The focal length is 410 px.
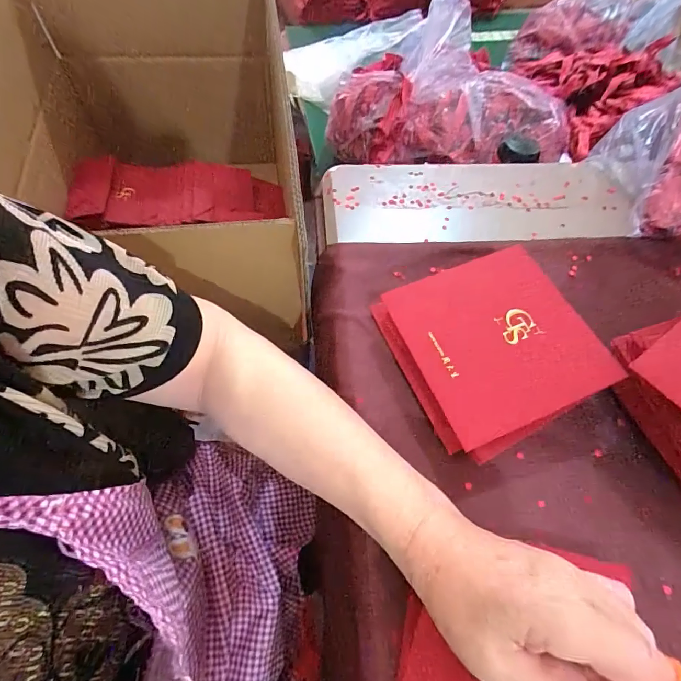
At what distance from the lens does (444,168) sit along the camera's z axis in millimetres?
475

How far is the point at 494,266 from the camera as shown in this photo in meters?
0.347

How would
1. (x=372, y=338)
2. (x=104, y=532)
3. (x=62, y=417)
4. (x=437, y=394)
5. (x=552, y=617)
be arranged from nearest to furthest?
(x=552, y=617) < (x=62, y=417) < (x=104, y=532) < (x=437, y=394) < (x=372, y=338)

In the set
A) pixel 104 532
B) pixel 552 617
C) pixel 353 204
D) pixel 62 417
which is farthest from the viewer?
pixel 353 204

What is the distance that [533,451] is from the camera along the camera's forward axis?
31.5 centimetres

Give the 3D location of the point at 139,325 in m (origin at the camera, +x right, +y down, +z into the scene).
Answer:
(-0.118, -0.009, 0.240)

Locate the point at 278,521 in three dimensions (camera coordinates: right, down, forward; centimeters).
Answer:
(-6.9, 20.3, 45.8)

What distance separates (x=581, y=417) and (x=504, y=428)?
0.081 meters

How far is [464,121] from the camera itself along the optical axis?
2.112 ft

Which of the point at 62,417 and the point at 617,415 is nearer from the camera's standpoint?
the point at 62,417

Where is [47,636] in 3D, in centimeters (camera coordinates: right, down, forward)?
(-15.0, 15.1, 20.9)

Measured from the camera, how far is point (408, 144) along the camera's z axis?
721 mm

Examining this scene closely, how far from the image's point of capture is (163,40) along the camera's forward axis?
37.13 inches

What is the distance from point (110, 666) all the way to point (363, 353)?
0.272 metres

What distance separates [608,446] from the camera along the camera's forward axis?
1.054 ft

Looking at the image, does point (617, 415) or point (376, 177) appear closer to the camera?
point (617, 415)

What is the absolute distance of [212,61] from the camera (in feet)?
2.491

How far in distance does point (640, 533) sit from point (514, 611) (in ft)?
0.579

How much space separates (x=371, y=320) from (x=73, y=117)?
0.931 meters

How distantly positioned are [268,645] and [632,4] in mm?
1378

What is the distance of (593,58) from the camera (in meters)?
0.843

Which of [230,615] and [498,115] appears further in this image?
[498,115]

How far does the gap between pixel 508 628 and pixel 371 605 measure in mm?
406
